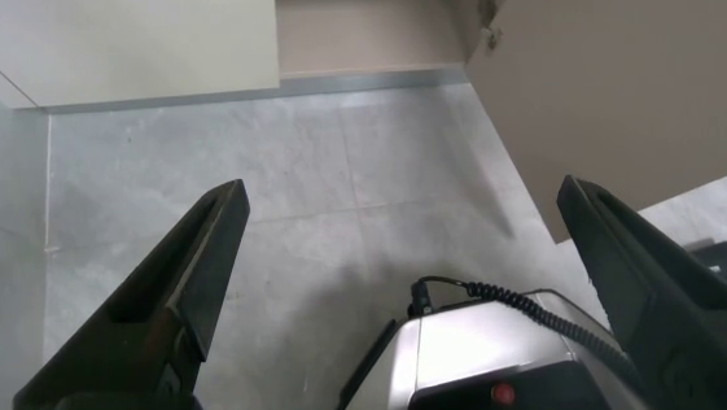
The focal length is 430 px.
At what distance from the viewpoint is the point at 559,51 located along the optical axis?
0.62 m

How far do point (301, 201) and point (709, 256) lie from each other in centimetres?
88.5

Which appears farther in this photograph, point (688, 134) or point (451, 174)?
point (451, 174)

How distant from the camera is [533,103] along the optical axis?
0.71 metres

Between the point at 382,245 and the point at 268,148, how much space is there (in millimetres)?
301

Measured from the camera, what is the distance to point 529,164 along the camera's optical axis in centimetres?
75.8

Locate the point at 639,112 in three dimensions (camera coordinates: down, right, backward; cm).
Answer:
(-11.7, 34.7, -52.3)

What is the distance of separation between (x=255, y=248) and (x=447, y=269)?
37.5 cm

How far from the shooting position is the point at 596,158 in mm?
610

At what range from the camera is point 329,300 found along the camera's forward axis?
0.79 meters

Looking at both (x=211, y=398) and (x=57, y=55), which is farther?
(x=211, y=398)

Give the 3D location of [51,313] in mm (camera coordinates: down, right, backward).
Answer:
(178, -514, -699)

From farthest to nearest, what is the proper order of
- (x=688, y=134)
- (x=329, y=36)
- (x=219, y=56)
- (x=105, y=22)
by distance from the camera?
(x=329, y=36)
(x=219, y=56)
(x=105, y=22)
(x=688, y=134)

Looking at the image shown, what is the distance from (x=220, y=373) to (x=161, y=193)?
34.6cm

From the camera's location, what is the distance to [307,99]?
0.90 metres

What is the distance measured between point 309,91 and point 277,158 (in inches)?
6.37

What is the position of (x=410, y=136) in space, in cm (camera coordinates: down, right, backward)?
(-14.8, 10.0, -92.2)

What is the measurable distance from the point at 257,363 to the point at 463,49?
71.4cm

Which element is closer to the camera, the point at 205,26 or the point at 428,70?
the point at 205,26

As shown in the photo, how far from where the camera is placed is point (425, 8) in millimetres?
870

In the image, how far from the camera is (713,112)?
0.44 m

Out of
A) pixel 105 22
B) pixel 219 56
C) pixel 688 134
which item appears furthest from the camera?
pixel 219 56

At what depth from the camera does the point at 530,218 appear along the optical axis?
904mm
